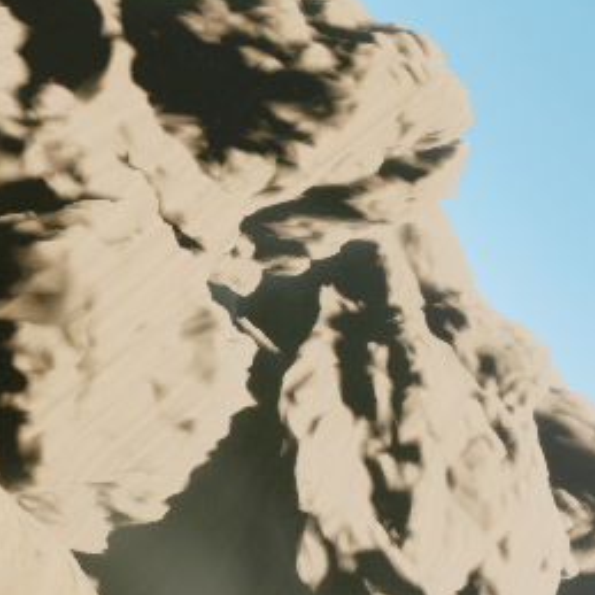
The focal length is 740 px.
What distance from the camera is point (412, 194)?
4752 cm

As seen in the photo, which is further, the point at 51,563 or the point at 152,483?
the point at 152,483

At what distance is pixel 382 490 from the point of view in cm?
4813

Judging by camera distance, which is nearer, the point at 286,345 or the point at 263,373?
the point at 263,373

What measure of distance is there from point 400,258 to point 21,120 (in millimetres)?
40070

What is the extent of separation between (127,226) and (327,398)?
70.0 feet

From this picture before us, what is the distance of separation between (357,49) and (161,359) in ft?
66.4

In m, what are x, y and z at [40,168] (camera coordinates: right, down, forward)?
(-11.63, -5.91, 32.46)

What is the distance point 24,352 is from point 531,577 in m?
39.8

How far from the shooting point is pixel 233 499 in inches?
1739

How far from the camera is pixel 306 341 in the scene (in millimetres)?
53245

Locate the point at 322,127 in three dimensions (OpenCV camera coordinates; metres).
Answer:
(1.36, -9.48, 39.79)

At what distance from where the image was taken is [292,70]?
3886 centimetres

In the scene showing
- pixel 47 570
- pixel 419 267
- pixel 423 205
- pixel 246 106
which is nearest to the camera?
pixel 47 570

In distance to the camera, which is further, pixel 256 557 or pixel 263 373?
pixel 263 373

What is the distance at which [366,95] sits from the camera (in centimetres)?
3919

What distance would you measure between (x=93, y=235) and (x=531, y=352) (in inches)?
1841

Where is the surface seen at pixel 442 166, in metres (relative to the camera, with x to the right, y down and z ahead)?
(9.48, -8.80, 48.11)

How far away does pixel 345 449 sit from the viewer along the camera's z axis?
48019mm

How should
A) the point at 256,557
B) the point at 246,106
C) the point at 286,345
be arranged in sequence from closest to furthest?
the point at 246,106, the point at 256,557, the point at 286,345

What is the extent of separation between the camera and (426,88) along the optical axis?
42.7m

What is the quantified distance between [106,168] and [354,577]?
26.4 meters

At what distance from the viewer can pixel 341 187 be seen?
45632 mm
